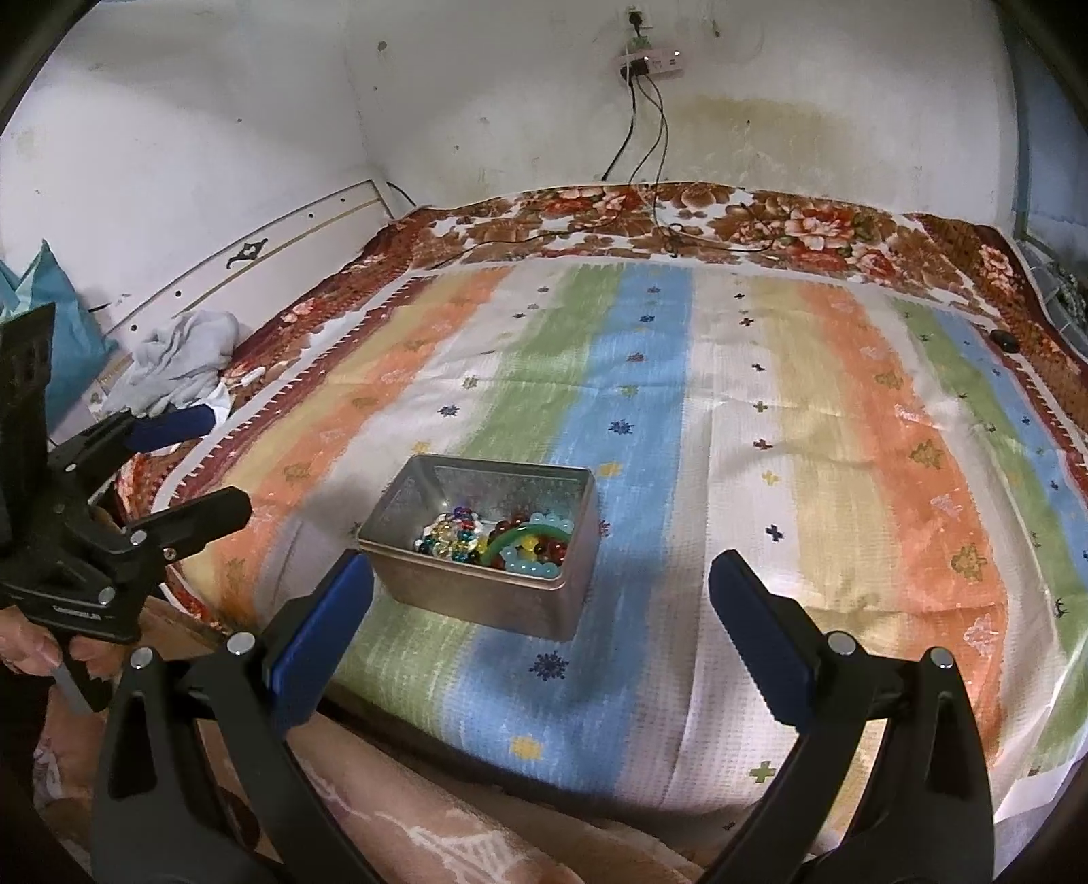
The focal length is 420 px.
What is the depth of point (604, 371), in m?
0.468
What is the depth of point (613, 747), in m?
0.190
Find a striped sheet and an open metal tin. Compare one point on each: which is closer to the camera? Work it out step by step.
Striped sheet: at (646, 381), depth ≈ 44.2 cm
Open metal tin: at (477, 599), depth ≈ 23.8 cm
Depths: 23.8 < 44.2
Closer to the camera: open metal tin
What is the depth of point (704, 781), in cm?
16.5
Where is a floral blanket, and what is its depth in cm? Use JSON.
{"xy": [782, 218], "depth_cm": 75.6}
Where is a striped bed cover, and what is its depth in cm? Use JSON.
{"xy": [782, 436], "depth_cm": 35.7}
